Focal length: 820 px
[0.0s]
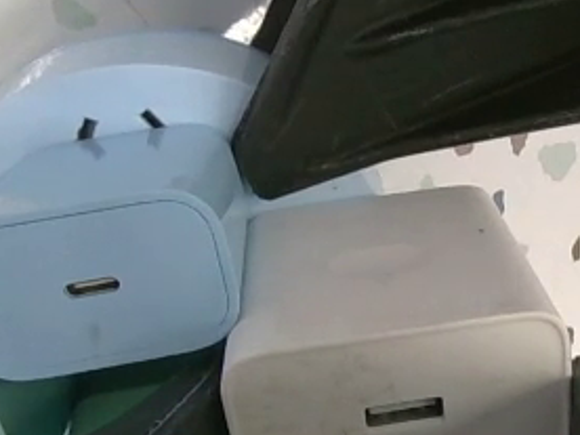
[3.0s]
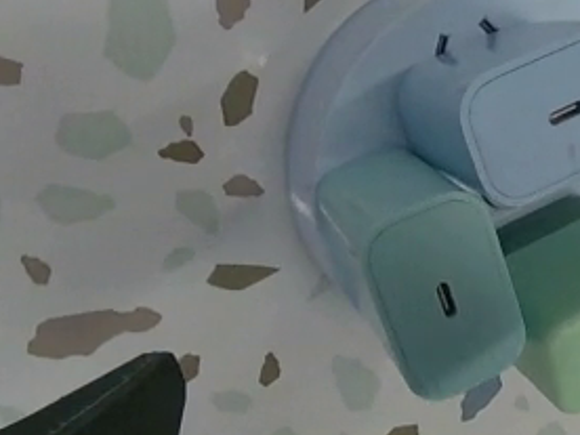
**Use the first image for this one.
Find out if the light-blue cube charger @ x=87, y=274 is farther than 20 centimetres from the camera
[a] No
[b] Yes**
a

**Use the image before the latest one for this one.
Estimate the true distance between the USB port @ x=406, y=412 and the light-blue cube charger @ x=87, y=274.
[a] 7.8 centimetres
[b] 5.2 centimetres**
b

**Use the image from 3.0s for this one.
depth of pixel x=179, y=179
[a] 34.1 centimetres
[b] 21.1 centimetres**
b

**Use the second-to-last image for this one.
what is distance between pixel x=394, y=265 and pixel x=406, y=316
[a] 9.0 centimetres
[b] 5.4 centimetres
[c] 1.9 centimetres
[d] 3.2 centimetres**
c

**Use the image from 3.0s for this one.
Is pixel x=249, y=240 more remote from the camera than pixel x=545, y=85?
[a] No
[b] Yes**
b

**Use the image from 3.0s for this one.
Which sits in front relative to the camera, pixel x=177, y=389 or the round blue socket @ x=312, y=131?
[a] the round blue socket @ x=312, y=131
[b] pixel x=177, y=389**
b

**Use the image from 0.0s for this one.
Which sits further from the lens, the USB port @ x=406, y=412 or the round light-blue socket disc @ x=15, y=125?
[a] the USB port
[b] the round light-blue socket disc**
b

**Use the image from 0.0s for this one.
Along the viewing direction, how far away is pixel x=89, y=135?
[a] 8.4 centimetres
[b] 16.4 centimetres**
b

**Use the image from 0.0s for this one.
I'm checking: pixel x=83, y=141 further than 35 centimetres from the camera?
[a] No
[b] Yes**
a

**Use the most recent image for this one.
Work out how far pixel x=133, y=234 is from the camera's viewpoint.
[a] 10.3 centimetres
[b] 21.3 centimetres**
b

